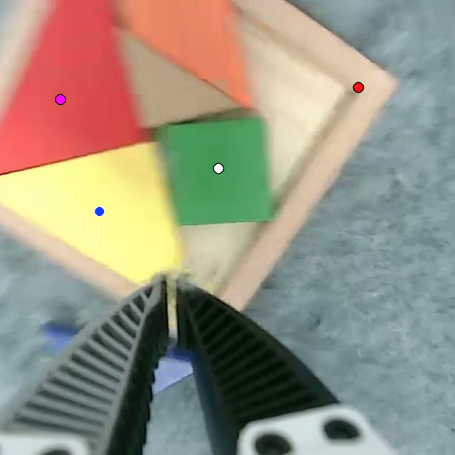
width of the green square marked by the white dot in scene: 3.3 centimetres
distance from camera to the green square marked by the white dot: 14.4 centimetres
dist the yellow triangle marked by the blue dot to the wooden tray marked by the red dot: 9.1 centimetres
